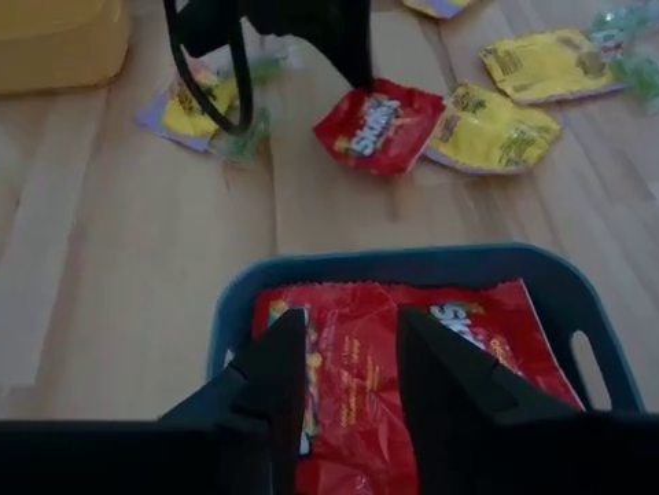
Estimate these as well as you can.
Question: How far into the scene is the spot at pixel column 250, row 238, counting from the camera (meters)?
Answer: 0.278 meters

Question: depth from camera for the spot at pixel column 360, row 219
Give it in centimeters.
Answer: 28.2 centimeters

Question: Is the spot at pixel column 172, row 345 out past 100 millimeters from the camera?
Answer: yes

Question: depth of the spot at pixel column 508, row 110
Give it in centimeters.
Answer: 31.6 centimeters

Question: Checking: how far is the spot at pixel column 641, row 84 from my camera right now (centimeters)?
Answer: 33.0 centimeters

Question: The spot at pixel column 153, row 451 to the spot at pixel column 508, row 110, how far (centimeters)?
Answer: 33.2 centimeters

